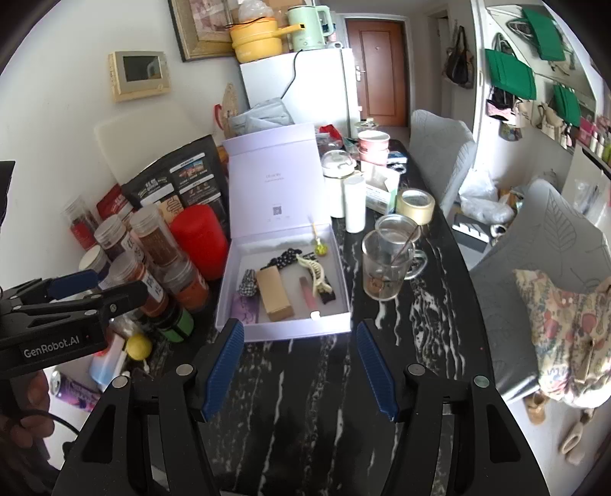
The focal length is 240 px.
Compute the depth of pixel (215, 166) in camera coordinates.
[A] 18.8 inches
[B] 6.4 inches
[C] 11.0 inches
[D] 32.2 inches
A
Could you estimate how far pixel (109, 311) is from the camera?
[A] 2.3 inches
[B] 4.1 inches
B
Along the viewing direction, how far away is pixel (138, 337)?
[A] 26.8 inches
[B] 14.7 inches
B
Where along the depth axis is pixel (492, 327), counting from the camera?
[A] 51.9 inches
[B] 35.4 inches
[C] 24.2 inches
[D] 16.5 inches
D
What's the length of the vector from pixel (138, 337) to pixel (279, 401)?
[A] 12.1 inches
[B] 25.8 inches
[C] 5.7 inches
A
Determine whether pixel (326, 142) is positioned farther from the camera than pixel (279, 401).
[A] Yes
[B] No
A
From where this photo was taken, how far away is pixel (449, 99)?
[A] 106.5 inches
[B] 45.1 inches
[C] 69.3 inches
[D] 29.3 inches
C
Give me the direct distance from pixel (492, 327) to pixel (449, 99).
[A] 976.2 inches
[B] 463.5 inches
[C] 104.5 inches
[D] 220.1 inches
C
